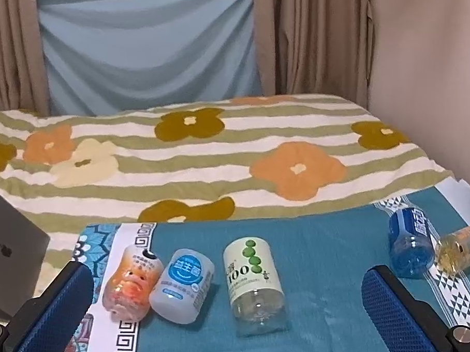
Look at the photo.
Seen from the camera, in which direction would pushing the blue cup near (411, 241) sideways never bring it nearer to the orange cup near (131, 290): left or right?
Right.
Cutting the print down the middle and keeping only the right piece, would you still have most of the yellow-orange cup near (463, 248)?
Yes.
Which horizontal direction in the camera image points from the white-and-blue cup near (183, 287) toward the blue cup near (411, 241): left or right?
Right.
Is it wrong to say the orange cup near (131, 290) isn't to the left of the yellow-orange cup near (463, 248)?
Yes.
